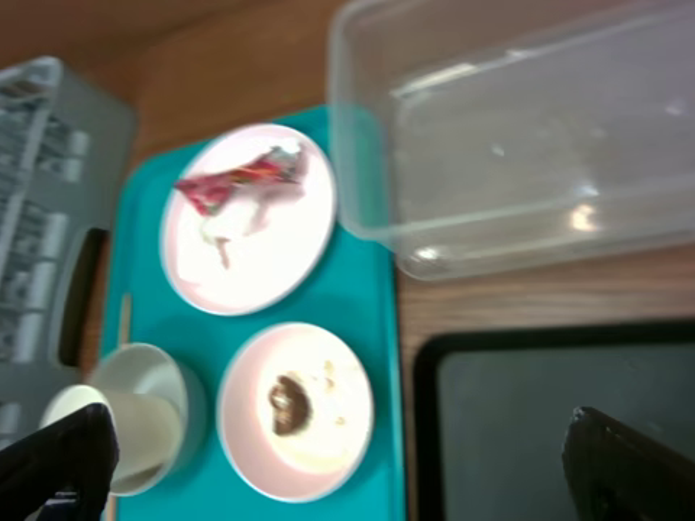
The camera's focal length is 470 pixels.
Give me the range from the camera to the spot at 514,81. (Unit: cm) Just the number. Answer: 38.5
Compare the depth of the spot at 479,157 and the spot at 475,443; which is closer to the camera? Answer: spot at 475,443
Does the spot at 188,47 lie farther from the camera than the spot at 39,392? Answer yes or no. Answer: yes
Distance of the spot at 688,262 from the lens? (Unit: cm) Just the number. Answer: 30.7
Estimate depth: the spot at 275,203. (Unit: cm) Just the number. Answer: 43.4
Distance, the spot at 39,392 to the spot at 479,157? (Unit: cm) Just the number. Answer: 46.4
Say how far the spot at 188,47 is from the spot at 475,443. (Unit: cm) Just the number. Answer: 54.2
